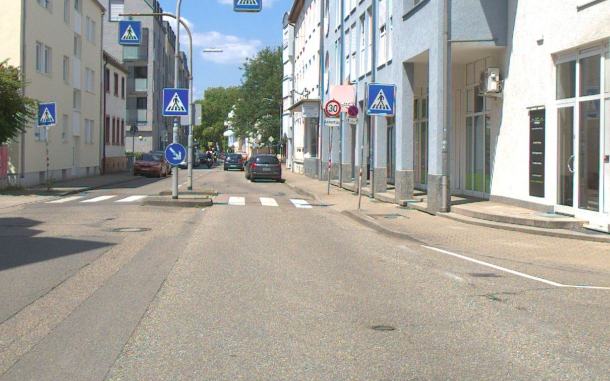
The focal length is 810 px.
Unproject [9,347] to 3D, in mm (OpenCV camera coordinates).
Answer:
(-2347, 1185, 6533)

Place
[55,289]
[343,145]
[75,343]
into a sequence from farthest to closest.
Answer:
1. [343,145]
2. [55,289]
3. [75,343]

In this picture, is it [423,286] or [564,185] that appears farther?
[564,185]

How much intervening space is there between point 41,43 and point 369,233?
75.3 ft

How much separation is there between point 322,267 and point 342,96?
68.2ft

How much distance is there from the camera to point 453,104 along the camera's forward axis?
23939 millimetres

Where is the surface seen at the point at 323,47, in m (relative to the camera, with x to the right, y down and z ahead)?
(0.98, -7.27, 42.92)

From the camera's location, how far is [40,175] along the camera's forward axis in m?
35.0

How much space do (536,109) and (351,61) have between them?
16.3m

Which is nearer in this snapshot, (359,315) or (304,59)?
(359,315)

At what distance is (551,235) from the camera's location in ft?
48.8

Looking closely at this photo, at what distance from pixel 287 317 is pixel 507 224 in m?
9.60

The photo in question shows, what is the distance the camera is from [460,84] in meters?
23.8

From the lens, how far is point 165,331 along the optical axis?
7.22 meters

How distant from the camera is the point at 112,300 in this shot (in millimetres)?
8625

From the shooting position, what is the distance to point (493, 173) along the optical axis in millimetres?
20722

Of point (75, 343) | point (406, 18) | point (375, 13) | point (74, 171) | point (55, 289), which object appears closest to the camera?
point (75, 343)

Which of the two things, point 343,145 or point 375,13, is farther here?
point 343,145

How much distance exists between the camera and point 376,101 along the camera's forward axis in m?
21.5

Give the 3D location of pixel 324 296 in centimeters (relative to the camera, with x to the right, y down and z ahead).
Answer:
(21, 109, 893)

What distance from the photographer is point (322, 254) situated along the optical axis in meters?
12.9

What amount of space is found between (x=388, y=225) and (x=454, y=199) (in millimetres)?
5447

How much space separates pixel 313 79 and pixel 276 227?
102 feet
